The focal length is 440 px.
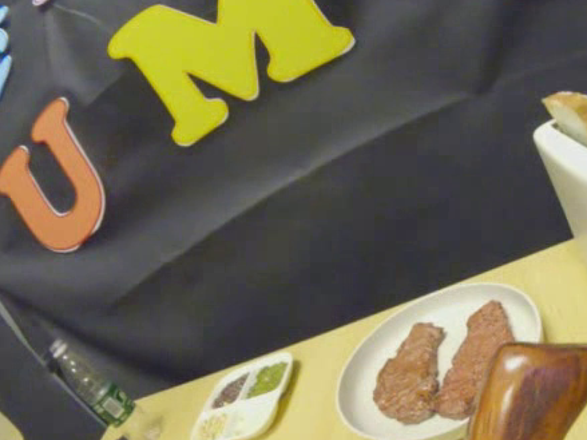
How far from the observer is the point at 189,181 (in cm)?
77.0

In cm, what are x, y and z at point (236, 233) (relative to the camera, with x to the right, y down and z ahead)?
(-10.5, 2.4, 77.6)

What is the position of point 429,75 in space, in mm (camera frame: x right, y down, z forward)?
(176, -241, 575)

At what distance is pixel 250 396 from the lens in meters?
0.508

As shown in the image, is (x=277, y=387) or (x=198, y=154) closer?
(x=277, y=387)

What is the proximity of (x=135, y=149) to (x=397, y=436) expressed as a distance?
2.303 feet

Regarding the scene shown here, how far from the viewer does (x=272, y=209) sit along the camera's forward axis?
73.5cm

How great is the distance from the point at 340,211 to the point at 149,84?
0.453 m

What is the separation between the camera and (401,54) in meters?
0.581

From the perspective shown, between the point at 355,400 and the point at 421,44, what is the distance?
1.737ft

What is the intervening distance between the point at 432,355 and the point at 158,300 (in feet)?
2.119

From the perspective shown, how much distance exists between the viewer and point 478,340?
333 millimetres

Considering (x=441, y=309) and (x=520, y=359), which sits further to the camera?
(x=441, y=309)

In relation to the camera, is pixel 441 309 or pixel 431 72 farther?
pixel 431 72

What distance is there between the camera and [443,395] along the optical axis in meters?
0.298

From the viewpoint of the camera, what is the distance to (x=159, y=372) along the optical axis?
0.916 meters

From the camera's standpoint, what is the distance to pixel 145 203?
0.803 meters

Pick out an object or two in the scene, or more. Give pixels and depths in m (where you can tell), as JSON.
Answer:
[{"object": "small bottle", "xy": [87, 389]}, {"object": "divided dish", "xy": [242, 401], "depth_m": 0.504}, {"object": "white plate", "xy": [375, 359], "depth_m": 0.410}]
